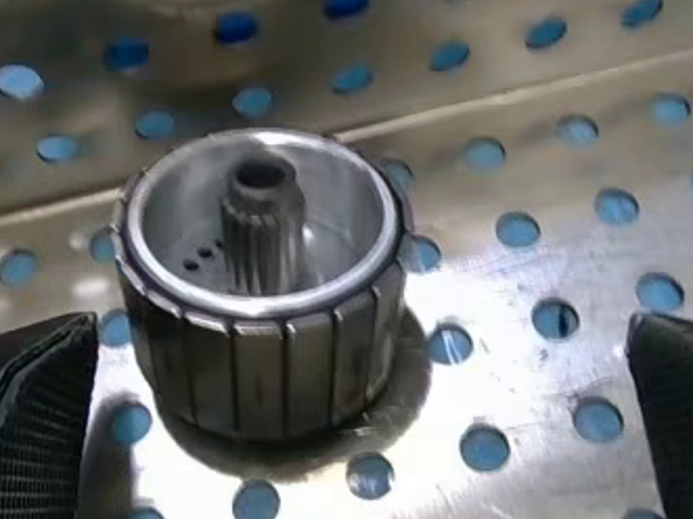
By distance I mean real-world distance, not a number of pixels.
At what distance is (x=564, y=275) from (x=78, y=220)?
0.071 metres

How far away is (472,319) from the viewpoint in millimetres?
113

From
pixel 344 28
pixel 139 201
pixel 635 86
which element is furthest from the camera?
pixel 635 86

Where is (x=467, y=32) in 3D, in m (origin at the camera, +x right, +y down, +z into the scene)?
(0.017, -0.032, 0.118)

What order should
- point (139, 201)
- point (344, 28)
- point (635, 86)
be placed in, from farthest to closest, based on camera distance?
point (635, 86) > point (344, 28) > point (139, 201)

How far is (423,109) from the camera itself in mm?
129

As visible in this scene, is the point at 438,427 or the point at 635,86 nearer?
the point at 438,427

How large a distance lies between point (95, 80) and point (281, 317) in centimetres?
4.4

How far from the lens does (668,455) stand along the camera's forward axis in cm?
9.5

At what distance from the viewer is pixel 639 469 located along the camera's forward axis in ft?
0.337

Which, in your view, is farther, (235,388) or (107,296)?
(107,296)

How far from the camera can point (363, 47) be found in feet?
0.375

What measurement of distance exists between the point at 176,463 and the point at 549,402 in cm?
4.8

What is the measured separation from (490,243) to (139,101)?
5.3cm

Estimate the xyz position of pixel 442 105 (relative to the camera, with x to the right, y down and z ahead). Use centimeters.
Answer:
(1.4, -2.4, 13.0)

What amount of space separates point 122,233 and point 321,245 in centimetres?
2.1

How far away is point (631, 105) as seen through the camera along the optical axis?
13.0 centimetres

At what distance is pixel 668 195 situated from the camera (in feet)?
0.402

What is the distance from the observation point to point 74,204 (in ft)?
0.404

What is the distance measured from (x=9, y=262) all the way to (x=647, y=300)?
0.299ft

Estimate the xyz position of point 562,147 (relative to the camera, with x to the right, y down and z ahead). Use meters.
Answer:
(0.032, -0.017, 0.127)

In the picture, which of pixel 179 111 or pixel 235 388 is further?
pixel 179 111

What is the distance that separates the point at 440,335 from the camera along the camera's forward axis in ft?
0.368
